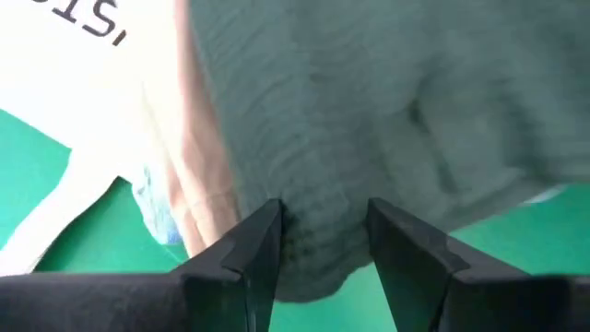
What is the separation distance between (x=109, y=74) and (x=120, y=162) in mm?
64

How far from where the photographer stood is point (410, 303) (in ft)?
0.248

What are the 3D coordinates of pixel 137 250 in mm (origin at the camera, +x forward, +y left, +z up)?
(195, 102, -55)

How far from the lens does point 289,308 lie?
0.194 m

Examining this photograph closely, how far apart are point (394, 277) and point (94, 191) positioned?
190 millimetres

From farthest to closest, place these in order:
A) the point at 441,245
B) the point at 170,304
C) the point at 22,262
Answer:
the point at 22,262, the point at 441,245, the point at 170,304

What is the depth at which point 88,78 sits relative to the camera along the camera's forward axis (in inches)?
8.08

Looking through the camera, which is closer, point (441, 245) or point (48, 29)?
point (441, 245)

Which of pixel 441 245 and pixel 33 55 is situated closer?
pixel 441 245

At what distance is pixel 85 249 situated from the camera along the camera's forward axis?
7.67 inches

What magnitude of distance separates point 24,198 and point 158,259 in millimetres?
98

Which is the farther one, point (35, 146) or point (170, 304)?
point (35, 146)

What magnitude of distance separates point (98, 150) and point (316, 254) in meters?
0.172

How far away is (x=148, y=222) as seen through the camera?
0.169 metres

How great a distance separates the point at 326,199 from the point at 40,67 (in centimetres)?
22.7

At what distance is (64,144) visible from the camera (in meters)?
0.201

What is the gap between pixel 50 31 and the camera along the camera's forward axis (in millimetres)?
209

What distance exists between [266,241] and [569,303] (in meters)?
0.056

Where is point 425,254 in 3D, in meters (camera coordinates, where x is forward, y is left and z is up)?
(0.068, -0.030, -0.020)

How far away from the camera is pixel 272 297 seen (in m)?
0.085

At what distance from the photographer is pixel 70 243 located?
0.195 m

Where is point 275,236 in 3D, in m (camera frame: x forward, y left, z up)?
(0.086, 0.005, -0.020)

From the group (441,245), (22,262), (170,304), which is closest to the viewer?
(170,304)
